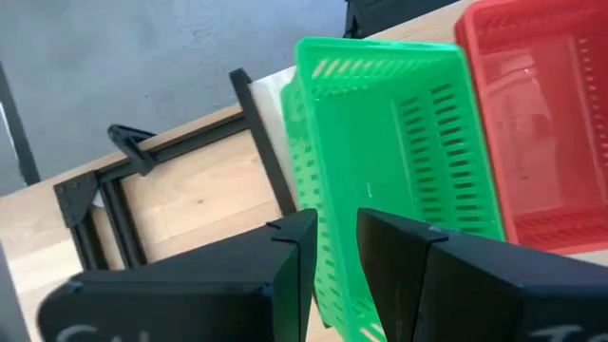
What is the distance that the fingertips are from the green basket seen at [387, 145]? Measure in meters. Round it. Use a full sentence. The straight-line distance between the gripper tips and the green basket seen at [387, 145] is 0.14 meters.
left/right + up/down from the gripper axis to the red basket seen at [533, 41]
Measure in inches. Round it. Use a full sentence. The alignment correction needed for the red basket seen at [533, 41] in gripper coordinates is 7 inches right and 3 inches up.
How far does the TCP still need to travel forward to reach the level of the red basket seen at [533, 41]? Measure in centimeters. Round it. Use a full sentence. For the fingertips to be even with the red basket seen at [533, 41], the arm must advance 17 centimeters.
